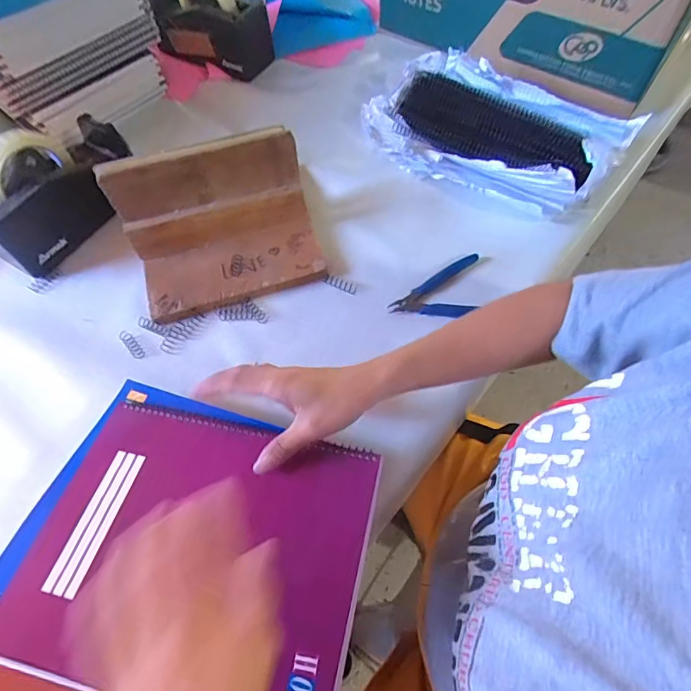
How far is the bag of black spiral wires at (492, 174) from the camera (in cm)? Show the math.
Endpoints: (378, 96), (606, 177)
True span: about 32.3 cm
Span in pixels = sqrt((606 - 378)^2 + (177 - 96)^2) = 242 px
Focal length: about 460 px
Distance = focal length * true span / span in pixels = 460 * 32.3 / 242 = 61.4 cm
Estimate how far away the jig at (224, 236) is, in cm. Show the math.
Endpoints: (97, 184), (293, 135)
True span: about 22.2 cm
Span in pixels = sqrt((293 - 97)^2 + (184 - 135)^2) = 202 px
Distance = focal length * true span / span in pixels = 460 * 22.2 / 202 = 50.6 cm
